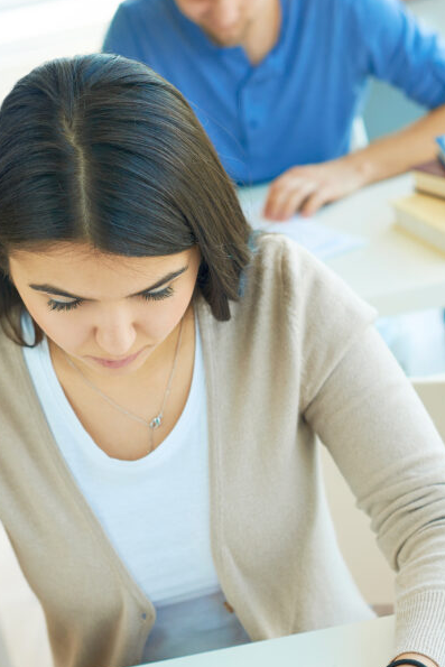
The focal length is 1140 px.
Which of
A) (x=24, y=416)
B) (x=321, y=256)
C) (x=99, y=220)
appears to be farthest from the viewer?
(x=321, y=256)

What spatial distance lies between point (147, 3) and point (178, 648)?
1.33 meters

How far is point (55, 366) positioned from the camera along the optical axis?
1.14 metres

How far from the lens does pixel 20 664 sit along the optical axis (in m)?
2.20

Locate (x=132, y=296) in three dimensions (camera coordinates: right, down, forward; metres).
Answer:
(-0.08, -0.03, 1.00)

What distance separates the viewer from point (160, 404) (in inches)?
45.6

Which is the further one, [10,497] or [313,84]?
[313,84]

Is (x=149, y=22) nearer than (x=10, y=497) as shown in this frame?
No

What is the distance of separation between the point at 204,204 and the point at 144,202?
2.9 inches

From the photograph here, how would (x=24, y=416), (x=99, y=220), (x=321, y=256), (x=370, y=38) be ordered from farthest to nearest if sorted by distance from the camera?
(x=370, y=38) > (x=321, y=256) > (x=24, y=416) > (x=99, y=220)

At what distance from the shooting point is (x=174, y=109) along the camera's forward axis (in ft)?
3.22

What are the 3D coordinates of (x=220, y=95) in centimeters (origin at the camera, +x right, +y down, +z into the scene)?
(0, -44, 215)

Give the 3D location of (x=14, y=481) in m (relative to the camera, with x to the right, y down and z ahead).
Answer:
(-0.20, 0.14, 1.12)

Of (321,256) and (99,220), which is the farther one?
(321,256)

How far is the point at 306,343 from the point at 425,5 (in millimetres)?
2408

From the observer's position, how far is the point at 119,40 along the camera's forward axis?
2167mm

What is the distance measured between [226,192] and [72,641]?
1.65 feet

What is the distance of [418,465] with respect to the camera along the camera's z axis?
3.47 ft

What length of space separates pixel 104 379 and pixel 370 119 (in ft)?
8.09

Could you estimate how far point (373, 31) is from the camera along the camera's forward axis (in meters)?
2.08

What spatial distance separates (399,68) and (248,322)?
1114 mm

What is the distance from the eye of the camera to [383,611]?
1.64 meters

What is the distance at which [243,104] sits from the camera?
213cm
